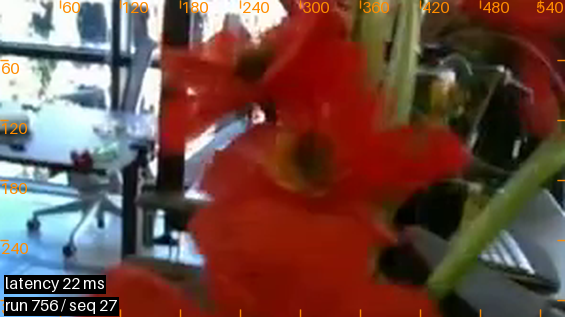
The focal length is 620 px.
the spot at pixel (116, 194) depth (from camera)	10ft
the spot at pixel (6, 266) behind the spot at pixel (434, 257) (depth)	9ft
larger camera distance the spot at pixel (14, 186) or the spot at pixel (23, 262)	the spot at pixel (14, 186)
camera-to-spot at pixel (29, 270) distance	9ft
